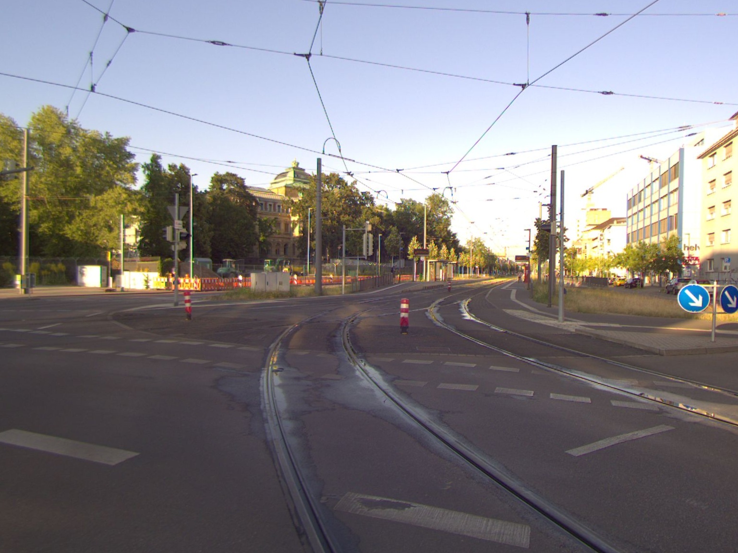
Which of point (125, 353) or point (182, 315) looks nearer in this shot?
point (125, 353)

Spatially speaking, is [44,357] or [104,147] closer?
[44,357]

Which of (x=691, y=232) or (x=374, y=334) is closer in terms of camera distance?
(x=374, y=334)

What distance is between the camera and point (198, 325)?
12055 mm

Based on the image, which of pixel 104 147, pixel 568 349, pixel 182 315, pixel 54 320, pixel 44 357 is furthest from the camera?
pixel 104 147

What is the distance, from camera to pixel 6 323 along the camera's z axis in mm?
12236

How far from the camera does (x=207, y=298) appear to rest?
21.6m

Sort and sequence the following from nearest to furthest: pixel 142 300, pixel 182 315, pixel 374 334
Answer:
pixel 374 334 → pixel 182 315 → pixel 142 300

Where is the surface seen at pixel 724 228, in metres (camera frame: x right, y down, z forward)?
(35.95, -4.70, 45.57)

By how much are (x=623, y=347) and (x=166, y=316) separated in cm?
1162

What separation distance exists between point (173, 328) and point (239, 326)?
1.50m

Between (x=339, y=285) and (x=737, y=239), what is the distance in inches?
1488

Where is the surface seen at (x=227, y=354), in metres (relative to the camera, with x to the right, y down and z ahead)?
(-2.37, 1.27, 8.18)

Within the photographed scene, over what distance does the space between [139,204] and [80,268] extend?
60.4 feet

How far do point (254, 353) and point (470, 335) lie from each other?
15.9 feet

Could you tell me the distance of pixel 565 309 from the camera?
1754cm

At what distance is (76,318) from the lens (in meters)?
13.2

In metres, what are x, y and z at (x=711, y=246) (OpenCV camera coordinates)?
(36.45, -3.06, 48.03)

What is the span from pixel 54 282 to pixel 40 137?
33.3m

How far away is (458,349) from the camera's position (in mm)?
8559

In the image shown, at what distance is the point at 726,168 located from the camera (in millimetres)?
45158

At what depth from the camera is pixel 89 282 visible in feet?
135

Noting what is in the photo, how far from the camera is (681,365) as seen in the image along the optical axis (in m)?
7.31
